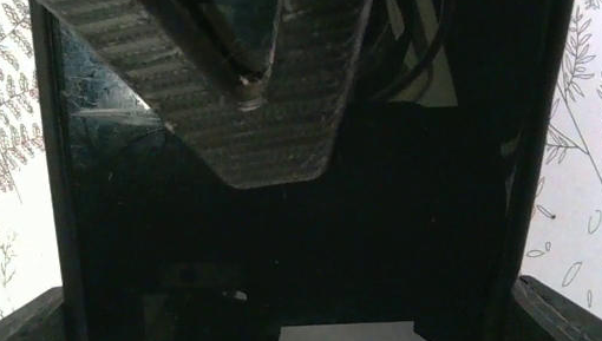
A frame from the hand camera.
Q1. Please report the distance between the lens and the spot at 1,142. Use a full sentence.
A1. Seen from the camera, the spot at 1,142 lies at a depth of 17.1 cm.

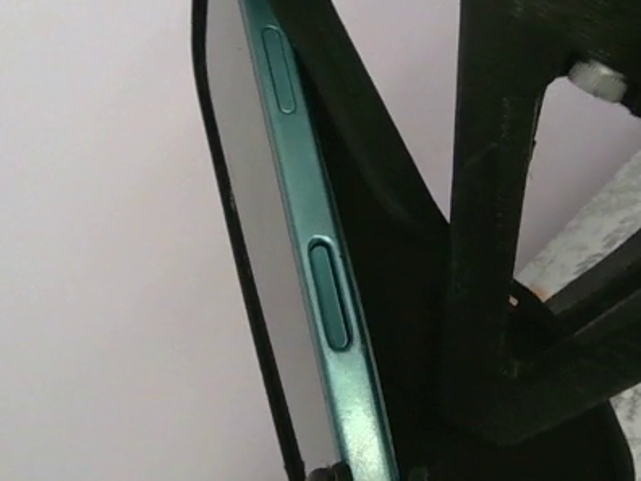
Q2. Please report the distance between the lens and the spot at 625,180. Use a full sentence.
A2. Seen from the camera, the spot at 625,180 lies at a depth of 51.1 cm.

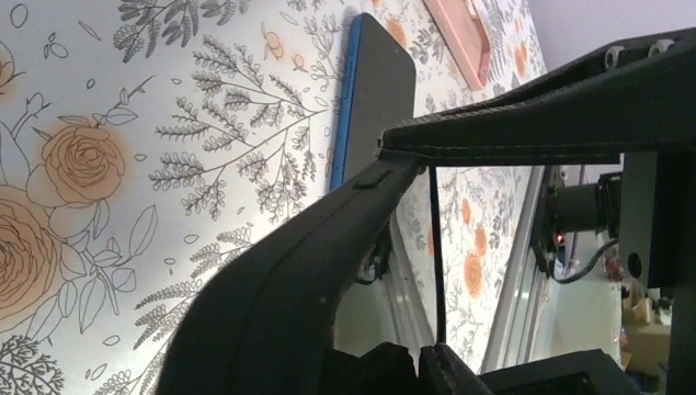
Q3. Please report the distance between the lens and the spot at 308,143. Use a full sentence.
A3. Seen from the camera, the spot at 308,143 lies at a depth of 25.8 cm.

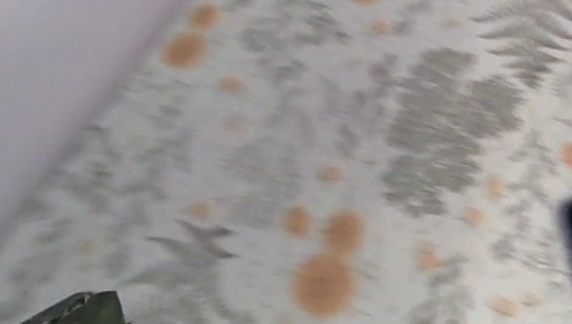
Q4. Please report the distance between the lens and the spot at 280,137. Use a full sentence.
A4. Seen from the camera, the spot at 280,137 lies at a depth of 53.1 cm.

